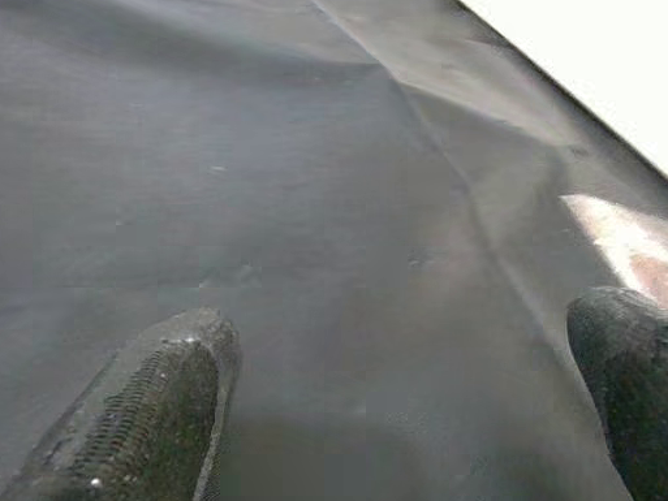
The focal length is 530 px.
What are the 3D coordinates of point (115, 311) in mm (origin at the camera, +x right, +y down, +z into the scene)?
(-54, 15, 135)

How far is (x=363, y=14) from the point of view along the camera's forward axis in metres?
0.33

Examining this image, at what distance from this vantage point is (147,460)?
68 mm

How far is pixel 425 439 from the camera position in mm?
116

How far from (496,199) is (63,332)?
143 mm

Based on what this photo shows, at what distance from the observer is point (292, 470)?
108 mm

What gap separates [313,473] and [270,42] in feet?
0.67

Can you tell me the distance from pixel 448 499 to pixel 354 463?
2.0 cm

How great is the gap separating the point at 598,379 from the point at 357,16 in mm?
290

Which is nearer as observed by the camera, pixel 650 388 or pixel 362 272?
pixel 650 388

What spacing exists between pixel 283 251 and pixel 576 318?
0.288 ft

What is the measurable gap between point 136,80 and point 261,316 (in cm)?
13.0

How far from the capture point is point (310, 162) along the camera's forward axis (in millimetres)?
194

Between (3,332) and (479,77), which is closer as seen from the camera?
(3,332)

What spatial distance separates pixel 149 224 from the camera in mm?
158

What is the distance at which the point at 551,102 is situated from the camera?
279 mm

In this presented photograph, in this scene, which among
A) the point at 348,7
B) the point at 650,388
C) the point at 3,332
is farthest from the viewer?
the point at 348,7

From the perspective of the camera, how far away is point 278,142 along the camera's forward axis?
201 millimetres

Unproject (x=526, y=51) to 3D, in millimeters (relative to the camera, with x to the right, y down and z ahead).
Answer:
(123, -127, 335)

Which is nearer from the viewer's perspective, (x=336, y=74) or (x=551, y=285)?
(x=551, y=285)

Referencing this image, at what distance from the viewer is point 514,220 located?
0.18 meters

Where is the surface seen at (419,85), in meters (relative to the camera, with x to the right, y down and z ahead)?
(0.040, -0.077, 0.248)

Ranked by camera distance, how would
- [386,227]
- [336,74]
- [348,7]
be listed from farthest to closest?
[348,7] > [336,74] > [386,227]
